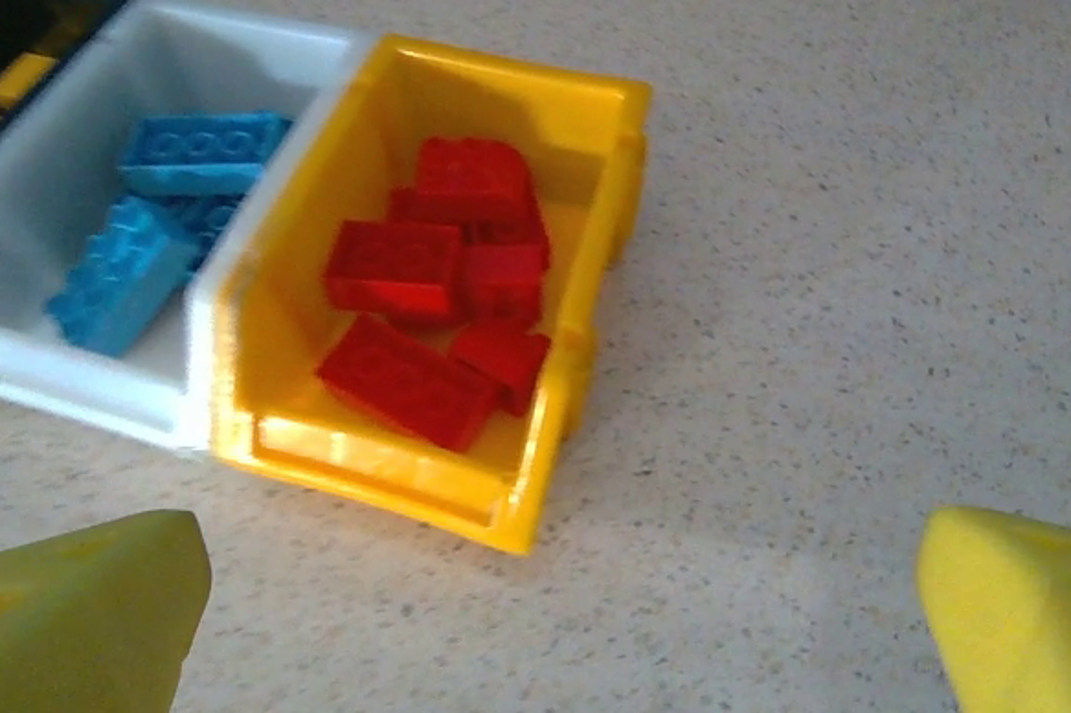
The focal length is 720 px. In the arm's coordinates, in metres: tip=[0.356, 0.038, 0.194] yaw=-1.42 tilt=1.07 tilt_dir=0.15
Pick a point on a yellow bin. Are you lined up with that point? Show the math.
Yellow bin: at (509, 440)
Spot straight below the gripper: (559, 692)
Error right in the image ~ -0.019 m
Error up in the image ~ 0.089 m
Image right, in the arm's axes = (cos(yaw), sin(yaw)) = (cos(-1.42), sin(-1.42)) = (0.150, -0.989)
Image up, in the arm's axes = (-sin(yaw), cos(yaw)) = (0.989, 0.150)
Move = error right * image right + error up * image up = -0.019 * (0.150, -0.989) + 0.089 * (0.989, 0.150) = (0.085, 0.032) m
Goal = tip + move = (0.356, 0.038) + (0.085, 0.032) = (0.441, 0.070) m
Distance to move = sqrt(0.085**2 + 0.032**2) = 0.091 m
Lined up (within 0.02 m)? 0.091 >= 0.02, so no
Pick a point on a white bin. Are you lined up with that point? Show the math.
White bin: at (68, 383)
Spot straight below the gripper: (559, 692)
Error right in the image ~ -0.182 m
Error up in the image ~ 0.098 m
Image right, in the arm's axes = (cos(yaw), sin(yaw)) = (cos(-1.42), sin(-1.42)) = (0.150, -0.989)
Image up, in the arm's axes = (-sin(yaw), cos(yaw)) = (0.989, 0.150)
Move = error right * image right + error up * image up = -0.182 * (0.150, -0.989) + 0.098 * (0.989, 0.150) = (0.070, 0.195) m
Goal = tip + move = (0.356, 0.038) + (0.070, 0.195) = (0.426, 0.233) m
Distance to move = sqrt(0.070**2 + 0.195**2) = 0.207 m
Lined up (within 0.02 m)? 0.207 >= 0.02, so no
